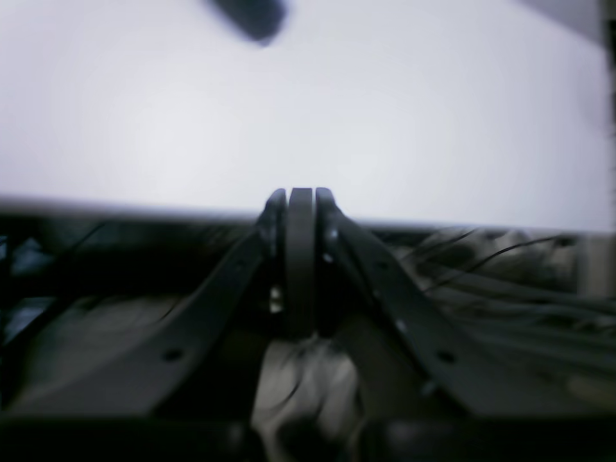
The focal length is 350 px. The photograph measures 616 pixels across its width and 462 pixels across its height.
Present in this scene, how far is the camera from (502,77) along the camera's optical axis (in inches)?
10.79

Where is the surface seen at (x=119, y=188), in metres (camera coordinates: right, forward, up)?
(-0.081, 0.157, 0.018)

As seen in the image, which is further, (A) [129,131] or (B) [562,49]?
(B) [562,49]

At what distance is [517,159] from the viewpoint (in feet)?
0.902

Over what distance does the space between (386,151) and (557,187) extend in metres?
0.187

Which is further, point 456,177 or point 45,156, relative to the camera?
point 456,177

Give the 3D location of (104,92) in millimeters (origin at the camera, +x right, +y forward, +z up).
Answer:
(-88, 158, 61)

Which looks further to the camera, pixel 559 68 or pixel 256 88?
pixel 559 68

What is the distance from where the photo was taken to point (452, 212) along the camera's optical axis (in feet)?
0.790

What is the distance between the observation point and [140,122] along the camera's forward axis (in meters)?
0.163

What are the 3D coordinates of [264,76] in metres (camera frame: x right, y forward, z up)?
(-0.023, 0.189, 0.082)

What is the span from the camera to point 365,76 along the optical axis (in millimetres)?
218

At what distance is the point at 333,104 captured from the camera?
206mm

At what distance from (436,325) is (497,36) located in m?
0.305

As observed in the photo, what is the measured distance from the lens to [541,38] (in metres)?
0.302

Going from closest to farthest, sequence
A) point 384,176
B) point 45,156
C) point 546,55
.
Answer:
point 45,156 → point 384,176 → point 546,55

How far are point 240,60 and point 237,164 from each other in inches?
2.16

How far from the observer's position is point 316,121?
201 mm

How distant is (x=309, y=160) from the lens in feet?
0.646

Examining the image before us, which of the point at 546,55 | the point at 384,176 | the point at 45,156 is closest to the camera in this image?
the point at 45,156

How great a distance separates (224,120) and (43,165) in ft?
0.254

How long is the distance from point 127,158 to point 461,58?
237 millimetres

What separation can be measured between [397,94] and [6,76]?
19.9 centimetres
